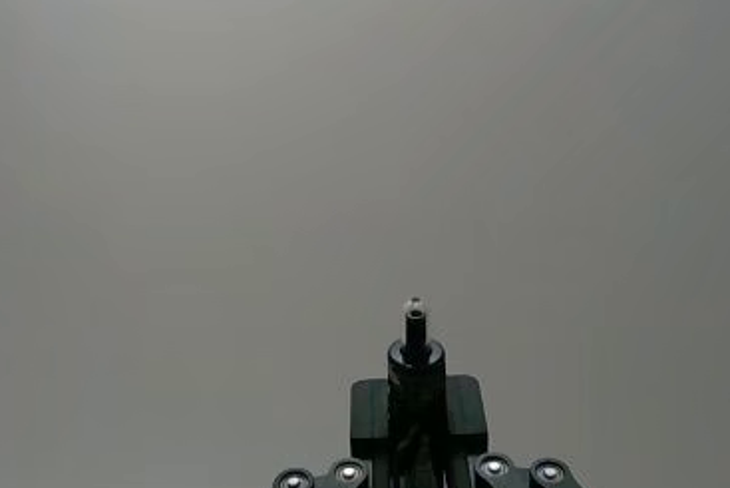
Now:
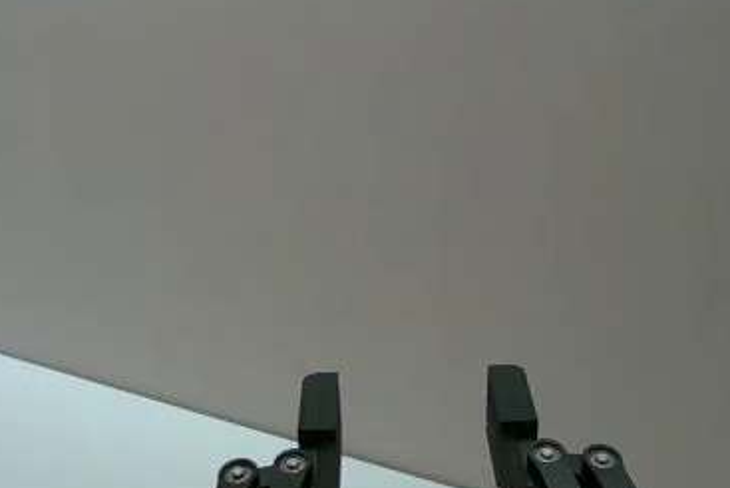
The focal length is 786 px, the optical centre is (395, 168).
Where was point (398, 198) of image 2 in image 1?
[509, 452]
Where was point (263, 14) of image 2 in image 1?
[380, 303]
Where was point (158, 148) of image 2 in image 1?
[302, 417]
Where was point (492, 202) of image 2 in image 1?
[591, 452]
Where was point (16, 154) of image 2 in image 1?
[186, 426]
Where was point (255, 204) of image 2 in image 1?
hidden
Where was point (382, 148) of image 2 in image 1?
[490, 409]
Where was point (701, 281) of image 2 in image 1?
out of view
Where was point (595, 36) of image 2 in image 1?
[657, 306]
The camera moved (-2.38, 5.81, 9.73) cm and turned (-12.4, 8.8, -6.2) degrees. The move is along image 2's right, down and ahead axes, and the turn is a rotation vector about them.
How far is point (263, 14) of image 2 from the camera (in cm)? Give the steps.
Match in image 1: (380, 303)
Lens distortion: small
Without the rotation = (380, 303) rotated by (12.4, -8.8, 6.2) degrees = (253, 123)
Disparity in y = 123 - 14 = 109 px
Pixels from centre = 123 - 168 = -45 px
Depth = (focal length * move down - pixels from centre * move ahead) / disparity = (786 * 5.81 - (-45) * 9.73) / 109 = (4566.66 - (-437.85)) / 109 = 5004.51 / 109 = 45.9 cm
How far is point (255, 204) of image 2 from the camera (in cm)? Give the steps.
Match in image 1: hidden, so can't triangulate
Depth by eye: about 49.0 cm
